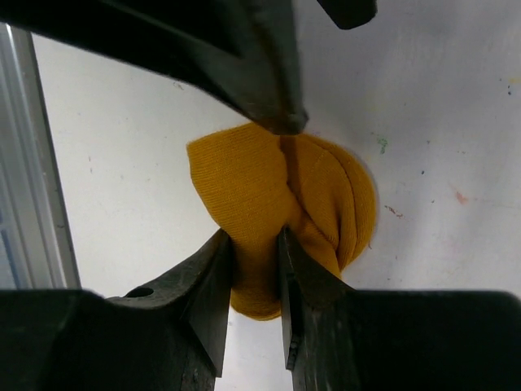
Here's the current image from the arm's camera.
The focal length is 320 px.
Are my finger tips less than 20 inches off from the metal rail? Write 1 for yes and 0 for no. 1
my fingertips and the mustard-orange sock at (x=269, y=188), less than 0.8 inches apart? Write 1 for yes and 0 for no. 0
